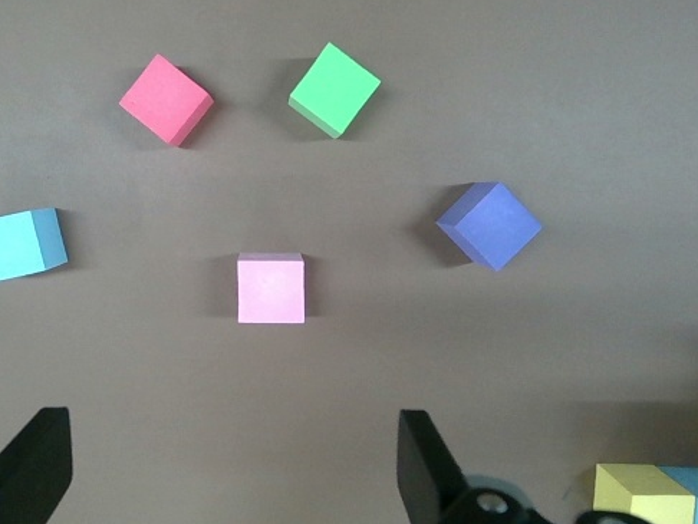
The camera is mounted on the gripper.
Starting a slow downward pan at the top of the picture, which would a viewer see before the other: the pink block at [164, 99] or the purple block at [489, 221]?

the pink block

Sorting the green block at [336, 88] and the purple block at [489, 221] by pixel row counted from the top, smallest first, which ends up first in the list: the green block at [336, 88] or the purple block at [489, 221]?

the green block

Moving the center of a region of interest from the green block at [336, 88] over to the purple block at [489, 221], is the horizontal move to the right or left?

right

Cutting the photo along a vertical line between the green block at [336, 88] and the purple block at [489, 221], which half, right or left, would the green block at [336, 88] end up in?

left

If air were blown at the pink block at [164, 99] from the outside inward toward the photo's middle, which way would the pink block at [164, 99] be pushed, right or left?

right

